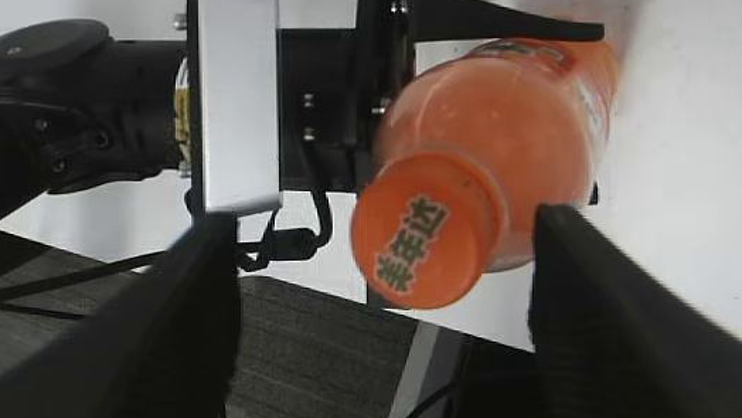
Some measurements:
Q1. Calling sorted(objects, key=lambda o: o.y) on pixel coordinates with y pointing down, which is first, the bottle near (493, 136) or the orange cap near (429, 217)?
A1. the bottle

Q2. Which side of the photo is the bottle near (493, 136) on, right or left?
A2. right

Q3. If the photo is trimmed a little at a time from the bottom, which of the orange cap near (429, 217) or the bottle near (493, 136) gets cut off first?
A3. the orange cap

